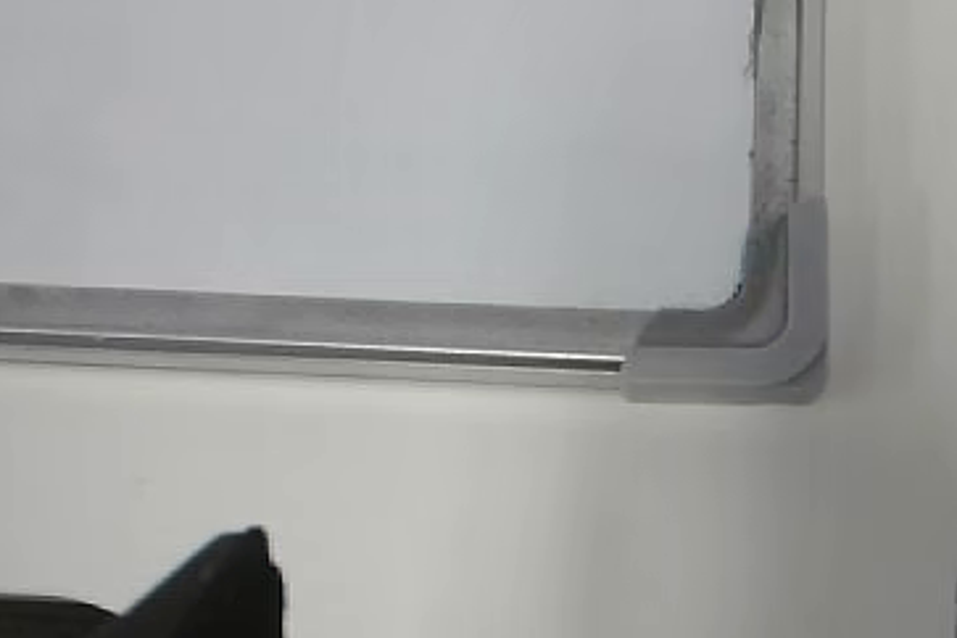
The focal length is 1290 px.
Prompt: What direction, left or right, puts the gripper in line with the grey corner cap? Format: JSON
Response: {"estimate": "right"}

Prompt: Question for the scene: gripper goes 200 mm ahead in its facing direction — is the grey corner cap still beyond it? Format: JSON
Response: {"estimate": false}

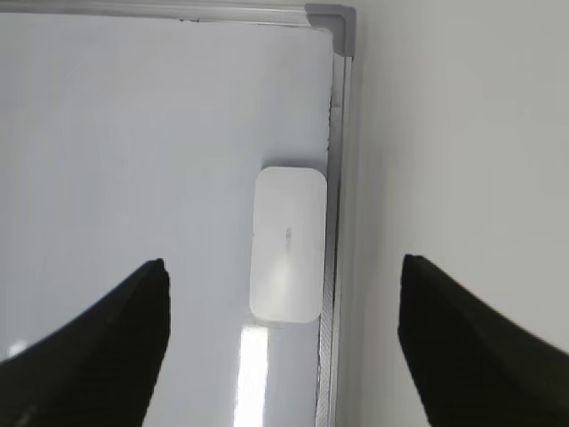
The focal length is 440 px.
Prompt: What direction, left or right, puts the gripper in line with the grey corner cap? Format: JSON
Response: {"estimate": "right"}

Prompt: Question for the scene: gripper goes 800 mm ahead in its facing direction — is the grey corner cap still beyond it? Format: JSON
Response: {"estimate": false}

